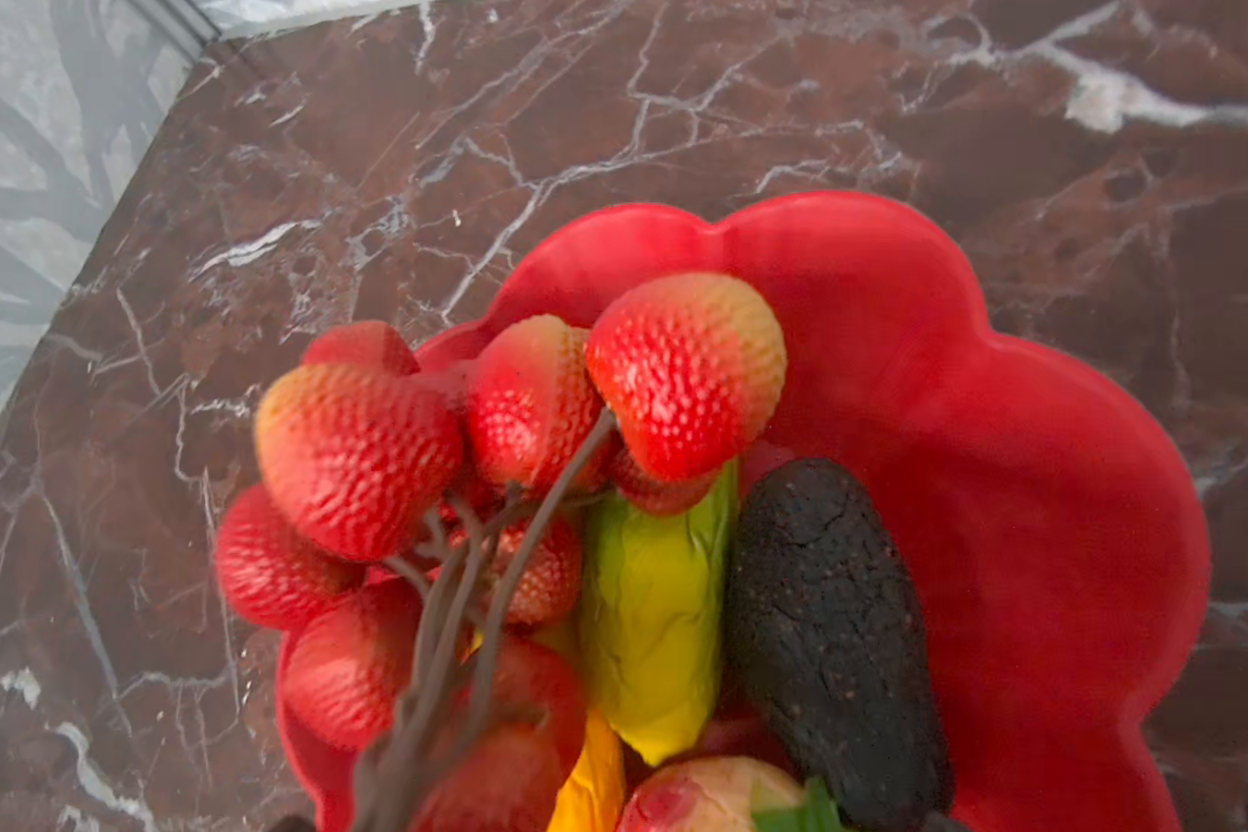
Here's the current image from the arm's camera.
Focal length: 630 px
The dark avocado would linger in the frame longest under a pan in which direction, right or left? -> right
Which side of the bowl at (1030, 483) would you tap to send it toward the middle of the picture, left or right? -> right
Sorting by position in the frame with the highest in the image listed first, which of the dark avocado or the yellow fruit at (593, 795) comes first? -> the dark avocado
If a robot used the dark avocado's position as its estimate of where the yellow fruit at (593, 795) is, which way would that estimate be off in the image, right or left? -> right
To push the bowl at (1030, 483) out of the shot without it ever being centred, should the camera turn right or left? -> left
